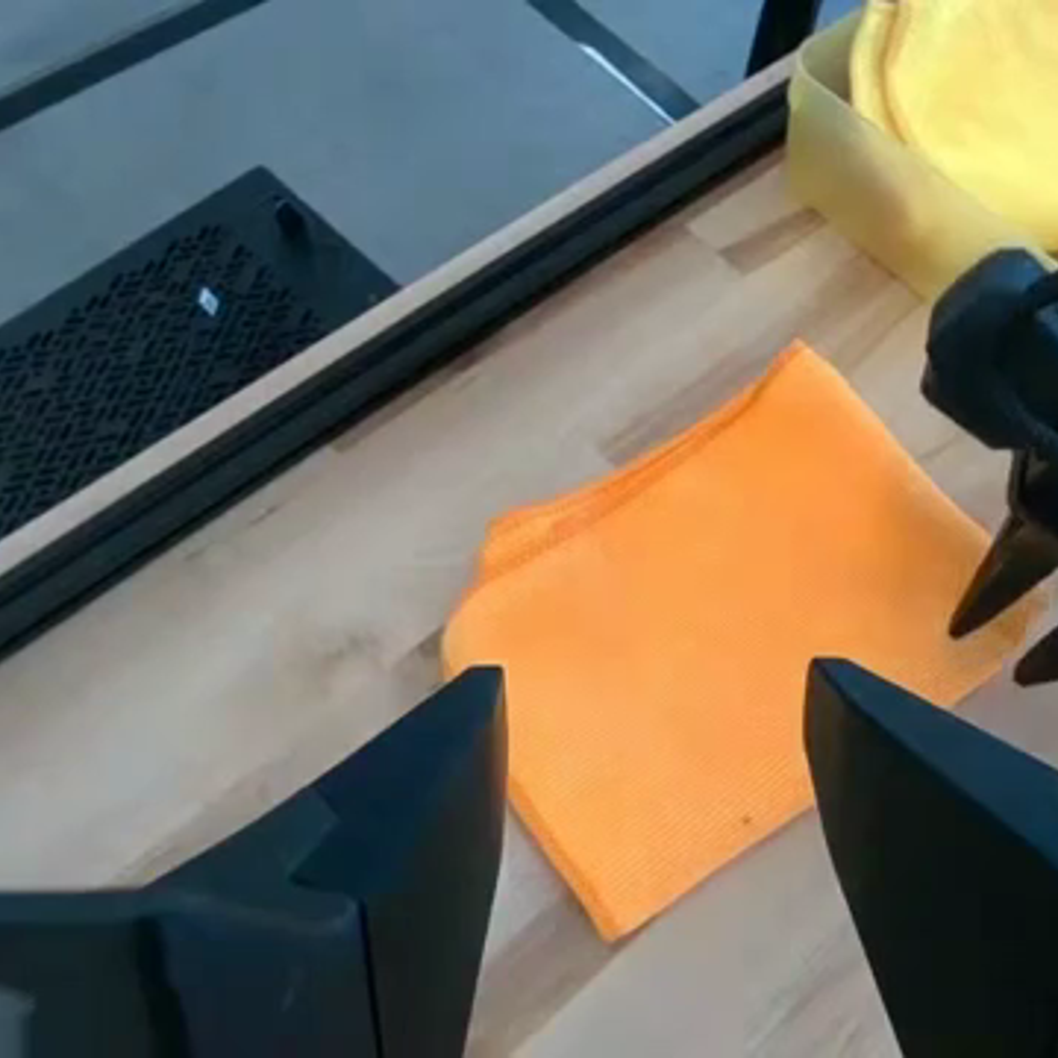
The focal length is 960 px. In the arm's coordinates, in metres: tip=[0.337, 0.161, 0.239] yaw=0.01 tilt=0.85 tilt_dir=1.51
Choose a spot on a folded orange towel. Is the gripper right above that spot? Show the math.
Folded orange towel: at (747, 630)
Going straight down, the gripper lands at: (543, 937)
Offset right in the image ≈ 0.079 m
Offset up in the image ≈ 0.111 m
Image right, in the arm's axes = (cos(yaw), sin(yaw)) = (cos(0.01), sin(0.01)) = (1.000, 0.010)
Image up, in the arm's axes = (-sin(yaw), cos(yaw)) = (-0.010, 1.000)
Move = offset right × image right + offset up × image up = 0.079 × (1.000, 0.010) + 0.111 × (-0.010, 1.000) = (0.078, 0.112) m
New position = tip + move = (0.337, 0.161) + (0.078, 0.112) = (0.415, 0.273) m
Length of the move = √(0.078² + 0.112²) = 0.136 m
Lined up (within 0.02 m)? 0.136 ≥ 0.02, so no
